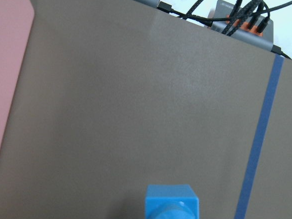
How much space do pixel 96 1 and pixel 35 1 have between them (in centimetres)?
5.9

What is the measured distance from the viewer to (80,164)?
0.682 feet

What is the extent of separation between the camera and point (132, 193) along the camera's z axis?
0.683 feet

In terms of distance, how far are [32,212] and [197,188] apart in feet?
0.48

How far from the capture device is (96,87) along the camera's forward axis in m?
0.22

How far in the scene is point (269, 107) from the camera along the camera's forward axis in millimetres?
236

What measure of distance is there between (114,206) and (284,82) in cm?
21.3

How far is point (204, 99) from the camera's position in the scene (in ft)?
0.76

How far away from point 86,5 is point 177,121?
147 millimetres

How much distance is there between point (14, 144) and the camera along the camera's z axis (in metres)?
0.20

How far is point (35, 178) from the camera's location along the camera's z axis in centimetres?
20.2

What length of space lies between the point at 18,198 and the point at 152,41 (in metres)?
0.19

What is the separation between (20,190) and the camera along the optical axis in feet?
0.65

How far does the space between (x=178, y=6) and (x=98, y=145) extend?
265mm

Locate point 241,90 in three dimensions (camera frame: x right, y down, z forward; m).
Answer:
(0.099, -0.020, 0.236)

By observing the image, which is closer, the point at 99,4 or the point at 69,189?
the point at 69,189

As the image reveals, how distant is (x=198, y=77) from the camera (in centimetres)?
23.4

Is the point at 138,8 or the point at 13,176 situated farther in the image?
the point at 138,8

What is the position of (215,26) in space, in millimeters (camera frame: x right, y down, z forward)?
(100, -118, 329)

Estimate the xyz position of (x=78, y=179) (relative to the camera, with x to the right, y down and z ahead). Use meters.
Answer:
(-0.060, 0.062, 0.206)

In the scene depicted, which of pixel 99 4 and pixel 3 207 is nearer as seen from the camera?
pixel 3 207
